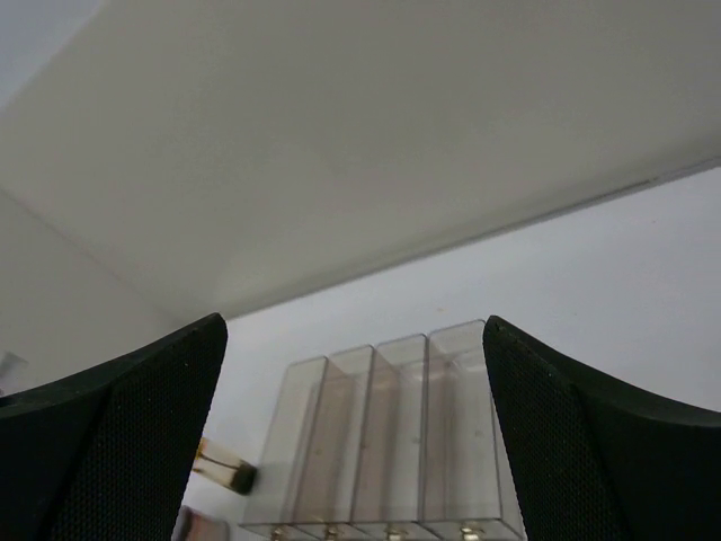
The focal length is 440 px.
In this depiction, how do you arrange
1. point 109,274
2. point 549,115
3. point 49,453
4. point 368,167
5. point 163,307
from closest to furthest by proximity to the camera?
point 49,453 → point 549,115 → point 368,167 → point 109,274 → point 163,307

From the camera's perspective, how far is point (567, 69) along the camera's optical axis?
53.3cm

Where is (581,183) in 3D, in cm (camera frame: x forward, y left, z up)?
(64.8, -31.2, 12.4)

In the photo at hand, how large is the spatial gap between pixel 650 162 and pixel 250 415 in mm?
723

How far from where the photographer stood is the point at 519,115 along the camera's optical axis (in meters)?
0.583

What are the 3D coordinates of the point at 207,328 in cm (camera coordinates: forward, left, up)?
(13.4, 4.9, -1.9)

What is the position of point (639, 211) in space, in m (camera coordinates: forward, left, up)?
(0.598, -0.367, 0.076)

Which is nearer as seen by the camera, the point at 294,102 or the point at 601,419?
the point at 601,419

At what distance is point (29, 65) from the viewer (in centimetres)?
62.3

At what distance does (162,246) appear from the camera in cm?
86.6

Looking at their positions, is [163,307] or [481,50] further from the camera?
[163,307]

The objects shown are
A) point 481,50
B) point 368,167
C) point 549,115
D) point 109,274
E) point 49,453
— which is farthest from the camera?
point 109,274

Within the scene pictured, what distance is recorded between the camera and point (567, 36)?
0.506 m

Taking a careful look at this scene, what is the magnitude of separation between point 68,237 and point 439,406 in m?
0.801

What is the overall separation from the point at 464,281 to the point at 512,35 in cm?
34.0

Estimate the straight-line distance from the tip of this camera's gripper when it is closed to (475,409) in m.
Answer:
0.433

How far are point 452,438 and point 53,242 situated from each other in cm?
84.1

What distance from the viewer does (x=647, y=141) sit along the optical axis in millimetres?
589

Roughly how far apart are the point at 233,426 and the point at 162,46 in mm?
585

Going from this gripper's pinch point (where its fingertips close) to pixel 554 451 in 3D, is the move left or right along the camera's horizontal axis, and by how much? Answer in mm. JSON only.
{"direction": "right", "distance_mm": 43}

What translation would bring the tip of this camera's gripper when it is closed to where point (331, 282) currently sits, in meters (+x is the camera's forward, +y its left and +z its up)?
(0.724, 0.070, -0.010)

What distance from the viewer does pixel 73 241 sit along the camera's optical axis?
88.6cm

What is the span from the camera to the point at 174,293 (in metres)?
0.977

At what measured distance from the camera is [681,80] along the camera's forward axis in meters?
0.527

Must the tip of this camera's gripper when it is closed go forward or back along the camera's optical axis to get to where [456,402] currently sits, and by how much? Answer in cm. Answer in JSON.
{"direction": "forward", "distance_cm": 40.2}

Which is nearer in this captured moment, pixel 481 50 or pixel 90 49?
pixel 481 50

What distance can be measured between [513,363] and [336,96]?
21.59 inches
